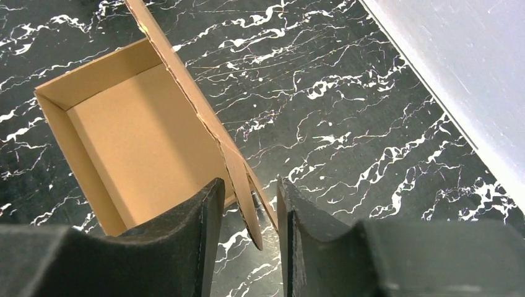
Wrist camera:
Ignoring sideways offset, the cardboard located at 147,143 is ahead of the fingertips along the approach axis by 186mm.
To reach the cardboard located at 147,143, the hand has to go left.
